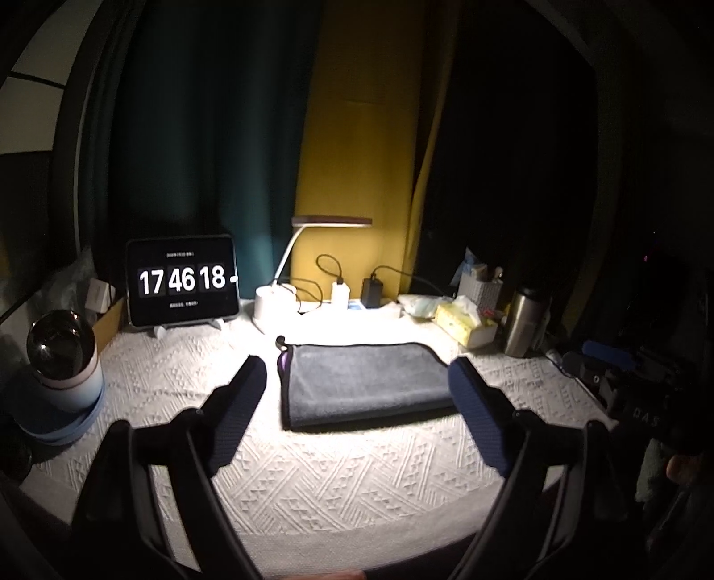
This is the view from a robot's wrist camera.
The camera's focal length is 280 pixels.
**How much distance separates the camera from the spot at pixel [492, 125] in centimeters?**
around 65.8 cm

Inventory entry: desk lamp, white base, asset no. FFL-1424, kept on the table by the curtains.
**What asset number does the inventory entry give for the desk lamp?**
FFL-1424

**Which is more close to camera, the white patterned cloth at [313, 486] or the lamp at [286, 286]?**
the white patterned cloth

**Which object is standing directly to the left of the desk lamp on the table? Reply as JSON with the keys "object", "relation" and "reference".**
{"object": "tablet showing a clock", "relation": "left of", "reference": "desk lamp"}

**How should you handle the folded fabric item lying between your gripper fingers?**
Close your fingers gently on its edges and lift it slowly so it stays folded.

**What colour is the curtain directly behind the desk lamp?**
Mustard yellow

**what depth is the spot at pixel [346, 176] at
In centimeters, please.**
around 56.6 cm

